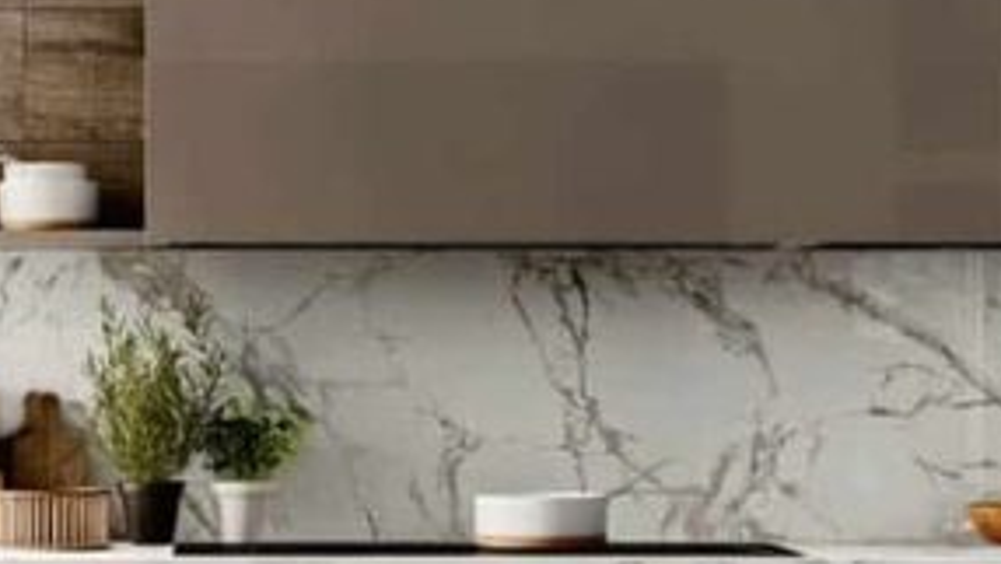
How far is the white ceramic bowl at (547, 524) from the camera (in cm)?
507.8
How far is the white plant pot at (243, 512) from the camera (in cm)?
527.7
